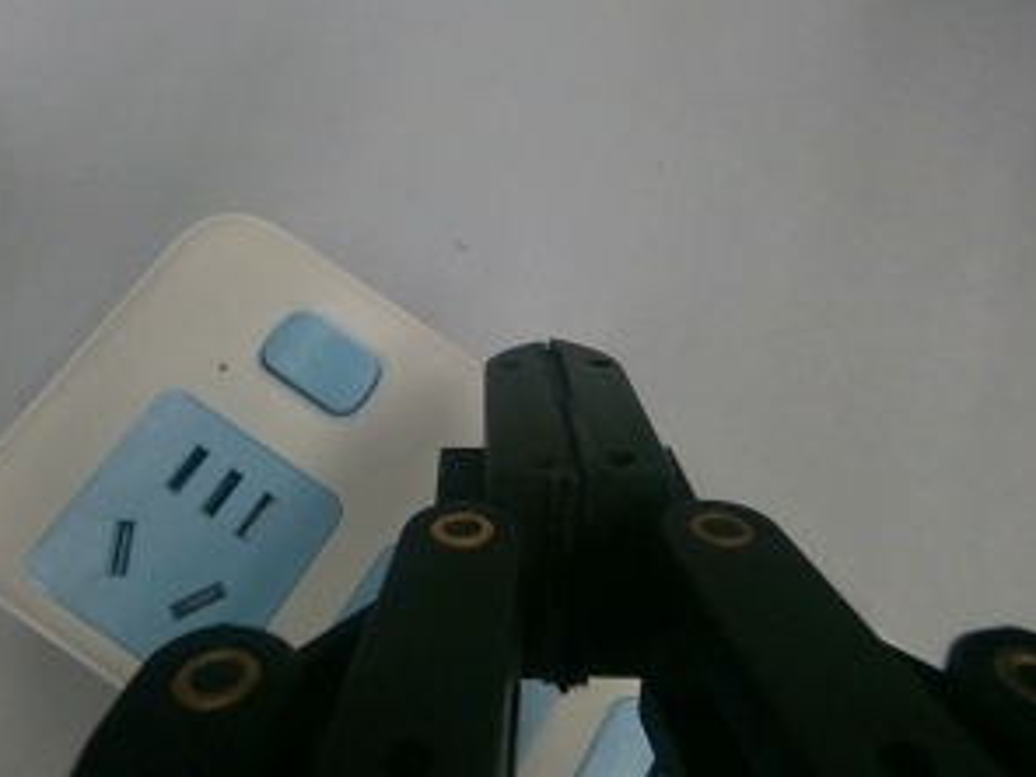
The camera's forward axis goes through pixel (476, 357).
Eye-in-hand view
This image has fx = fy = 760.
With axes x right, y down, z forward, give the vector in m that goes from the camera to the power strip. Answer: (-0.043, 0.021, 0.116)
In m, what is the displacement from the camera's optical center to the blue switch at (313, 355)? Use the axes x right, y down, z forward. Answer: (-0.027, 0.000, 0.124)
